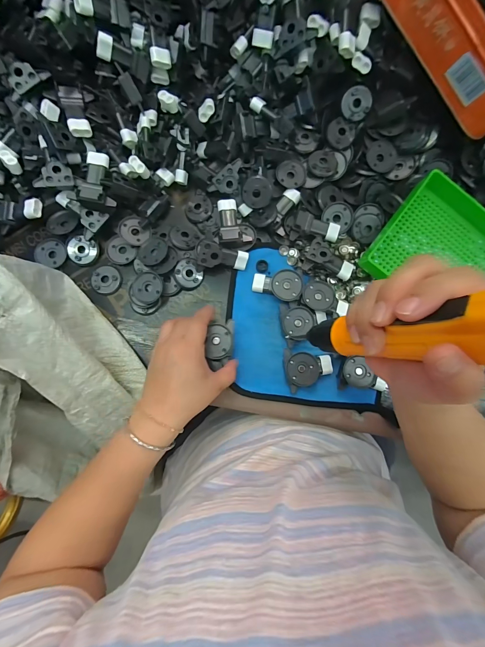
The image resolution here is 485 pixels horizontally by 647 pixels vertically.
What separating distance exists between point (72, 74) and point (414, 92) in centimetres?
43.8

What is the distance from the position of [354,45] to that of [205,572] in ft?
1.797

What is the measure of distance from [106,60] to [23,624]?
0.577 m

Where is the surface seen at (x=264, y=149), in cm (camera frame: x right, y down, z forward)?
(2.8, -22.8, 37.2)

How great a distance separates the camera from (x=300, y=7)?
1.112 ft

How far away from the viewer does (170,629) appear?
174mm

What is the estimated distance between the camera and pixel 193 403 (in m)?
0.301

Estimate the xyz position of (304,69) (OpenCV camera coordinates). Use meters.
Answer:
(0.082, -0.335, 0.376)

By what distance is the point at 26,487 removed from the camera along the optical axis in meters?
0.553

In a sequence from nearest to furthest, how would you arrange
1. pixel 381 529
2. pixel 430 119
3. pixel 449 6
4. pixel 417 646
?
1. pixel 417 646
2. pixel 381 529
3. pixel 449 6
4. pixel 430 119

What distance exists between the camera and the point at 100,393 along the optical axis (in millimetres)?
344

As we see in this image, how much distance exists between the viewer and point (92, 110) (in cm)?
38.1

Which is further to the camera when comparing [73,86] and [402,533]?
[73,86]

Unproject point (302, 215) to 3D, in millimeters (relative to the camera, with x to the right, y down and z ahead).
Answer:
(82, -147, 388)

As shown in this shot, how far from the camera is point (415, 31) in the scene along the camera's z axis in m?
0.320

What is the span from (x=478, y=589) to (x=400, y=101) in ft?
1.612

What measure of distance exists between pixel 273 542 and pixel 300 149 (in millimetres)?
457

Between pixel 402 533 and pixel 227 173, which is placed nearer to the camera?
pixel 402 533

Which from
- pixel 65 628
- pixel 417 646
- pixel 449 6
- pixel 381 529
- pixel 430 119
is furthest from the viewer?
pixel 430 119

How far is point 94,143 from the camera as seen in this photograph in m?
0.390

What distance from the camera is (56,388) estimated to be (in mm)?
314

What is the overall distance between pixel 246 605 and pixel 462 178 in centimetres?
51.8

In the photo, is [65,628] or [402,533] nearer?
[65,628]
